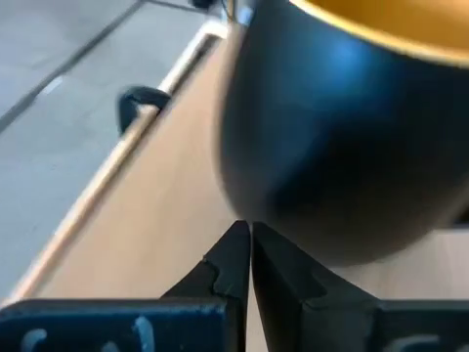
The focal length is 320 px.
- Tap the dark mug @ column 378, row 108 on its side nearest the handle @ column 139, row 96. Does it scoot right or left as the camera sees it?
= right
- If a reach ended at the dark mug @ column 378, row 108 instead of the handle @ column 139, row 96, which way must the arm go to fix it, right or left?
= left
